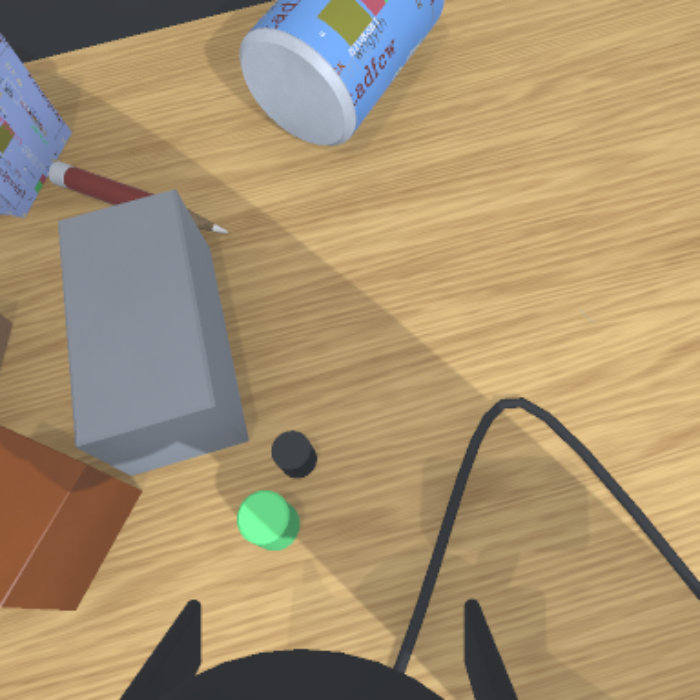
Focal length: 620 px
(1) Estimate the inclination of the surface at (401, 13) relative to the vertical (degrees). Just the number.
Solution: 26
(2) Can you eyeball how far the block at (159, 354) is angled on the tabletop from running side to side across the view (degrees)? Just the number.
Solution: 75
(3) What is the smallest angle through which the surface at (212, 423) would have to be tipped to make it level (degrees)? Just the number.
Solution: 90
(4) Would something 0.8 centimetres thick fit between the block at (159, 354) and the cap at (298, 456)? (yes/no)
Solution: Yes
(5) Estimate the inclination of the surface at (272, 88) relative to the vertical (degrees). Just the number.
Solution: 0
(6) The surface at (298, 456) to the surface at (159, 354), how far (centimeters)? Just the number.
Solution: 7.3
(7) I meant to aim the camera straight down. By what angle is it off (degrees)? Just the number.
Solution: 25
